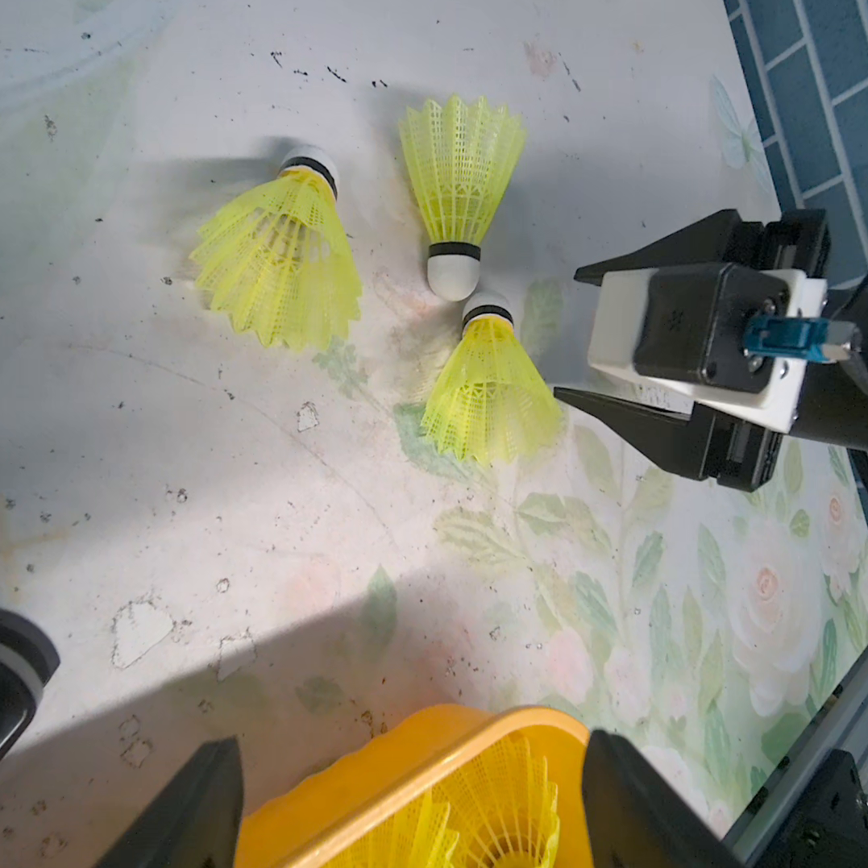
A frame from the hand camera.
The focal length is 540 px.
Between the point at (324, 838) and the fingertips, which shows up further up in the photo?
the fingertips
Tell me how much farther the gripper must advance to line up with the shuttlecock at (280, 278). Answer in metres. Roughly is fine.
0.17
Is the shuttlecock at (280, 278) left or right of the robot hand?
left
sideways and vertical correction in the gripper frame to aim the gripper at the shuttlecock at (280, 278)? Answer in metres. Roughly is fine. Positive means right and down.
[-0.05, -0.04]
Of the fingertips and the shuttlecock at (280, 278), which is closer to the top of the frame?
the shuttlecock at (280, 278)
